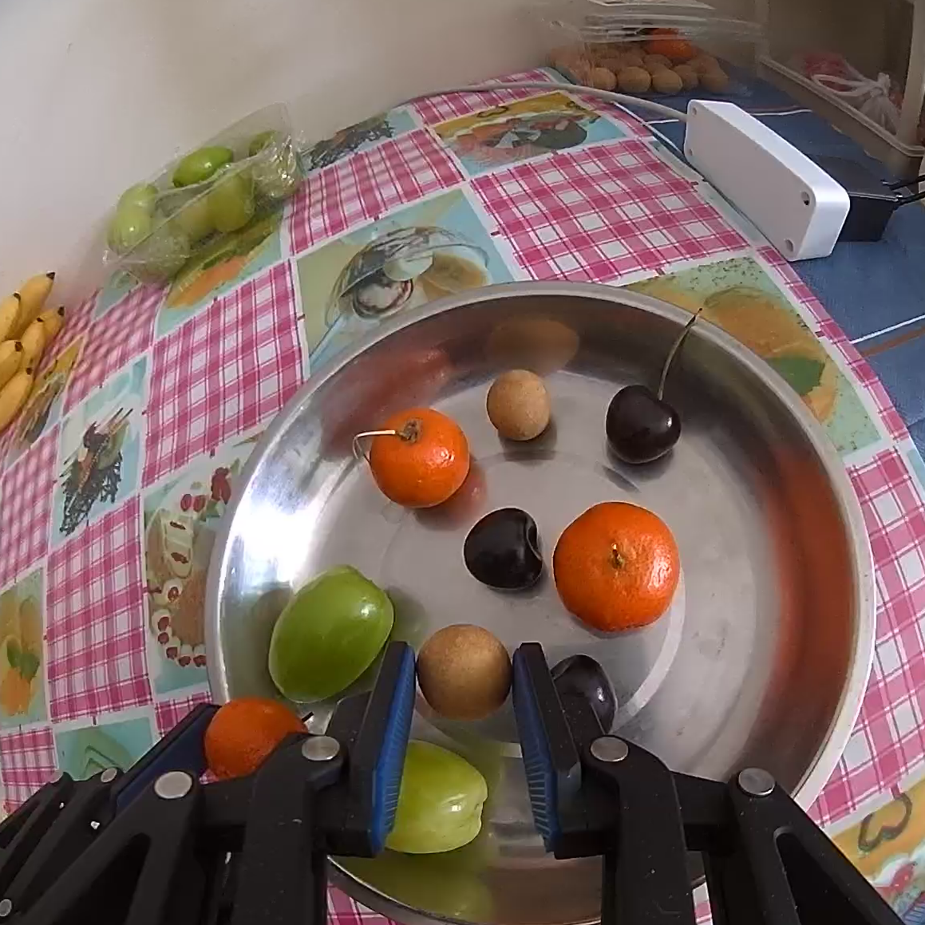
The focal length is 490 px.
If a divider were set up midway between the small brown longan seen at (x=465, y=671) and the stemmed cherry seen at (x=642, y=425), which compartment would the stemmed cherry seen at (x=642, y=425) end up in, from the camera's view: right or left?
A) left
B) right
B

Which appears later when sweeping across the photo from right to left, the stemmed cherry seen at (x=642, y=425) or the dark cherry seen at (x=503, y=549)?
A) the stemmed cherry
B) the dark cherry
B

